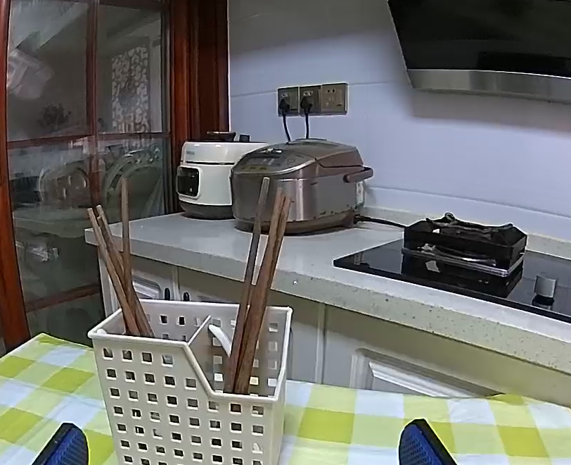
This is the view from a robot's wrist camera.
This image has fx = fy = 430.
From the lens, pixel column 117, row 132 is about 137.5 cm away.
Pixel column 332, row 244 appears at a camera distance of 90.5 cm.
Pixel column 247, row 128 has a depth from the camera of 151.0 cm.
Between pixel column 277, row 162 and pixel column 227, row 451, the one lying at greater depth is pixel column 277, row 162.
Depth comparison of pixel column 497, row 40 and pixel column 50, row 101: the farther is pixel column 50, row 101.
